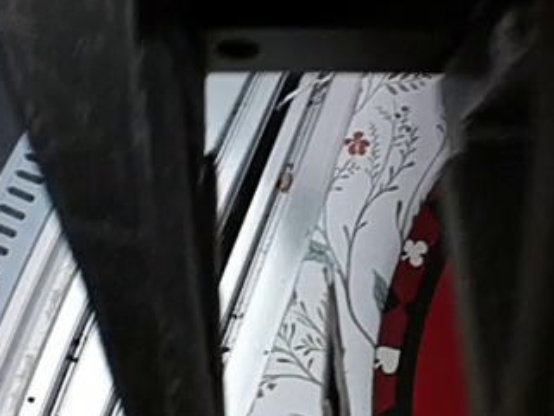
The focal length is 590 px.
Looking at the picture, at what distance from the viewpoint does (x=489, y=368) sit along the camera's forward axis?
0.08 m

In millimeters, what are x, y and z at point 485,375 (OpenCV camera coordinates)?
(28, 24, 76)

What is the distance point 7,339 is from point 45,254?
0.05 metres

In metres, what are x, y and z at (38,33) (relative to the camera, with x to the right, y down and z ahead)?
(-0.021, -0.015, 0.048)

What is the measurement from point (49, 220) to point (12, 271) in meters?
0.03

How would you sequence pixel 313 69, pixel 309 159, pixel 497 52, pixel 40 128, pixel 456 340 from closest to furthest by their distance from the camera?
pixel 40 128
pixel 497 52
pixel 313 69
pixel 456 340
pixel 309 159

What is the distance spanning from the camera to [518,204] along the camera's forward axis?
0.09 metres

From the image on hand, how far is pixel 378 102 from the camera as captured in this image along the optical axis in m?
0.34

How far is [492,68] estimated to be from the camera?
78mm

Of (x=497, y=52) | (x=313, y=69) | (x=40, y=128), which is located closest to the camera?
(x=40, y=128)

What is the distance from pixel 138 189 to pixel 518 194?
2.43 inches

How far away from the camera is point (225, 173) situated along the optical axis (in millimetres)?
324

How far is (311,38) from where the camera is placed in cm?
9.7

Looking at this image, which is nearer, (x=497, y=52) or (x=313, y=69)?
(x=497, y=52)

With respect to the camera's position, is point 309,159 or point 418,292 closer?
point 418,292

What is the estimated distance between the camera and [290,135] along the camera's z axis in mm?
336

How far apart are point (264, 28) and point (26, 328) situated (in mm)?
247

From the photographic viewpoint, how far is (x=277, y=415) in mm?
279

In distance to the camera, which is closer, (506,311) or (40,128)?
(40,128)

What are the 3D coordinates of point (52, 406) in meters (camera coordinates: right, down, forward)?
(-0.113, 0.100, 0.271)

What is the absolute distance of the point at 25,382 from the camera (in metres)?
0.27

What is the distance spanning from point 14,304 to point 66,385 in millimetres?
50

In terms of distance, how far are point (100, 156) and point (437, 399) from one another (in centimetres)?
27.0
